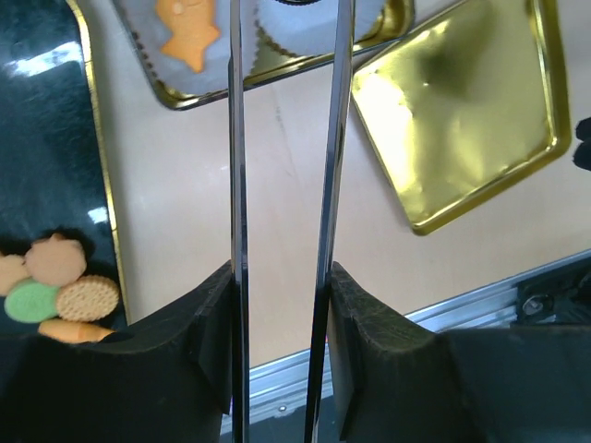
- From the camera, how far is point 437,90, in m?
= 0.303
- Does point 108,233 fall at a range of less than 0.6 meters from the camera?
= yes
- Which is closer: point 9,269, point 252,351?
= point 9,269
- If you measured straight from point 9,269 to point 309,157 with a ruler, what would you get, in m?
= 0.253
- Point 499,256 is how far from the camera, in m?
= 0.408
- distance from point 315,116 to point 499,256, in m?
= 0.273
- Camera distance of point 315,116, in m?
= 0.293
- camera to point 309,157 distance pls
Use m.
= 0.308
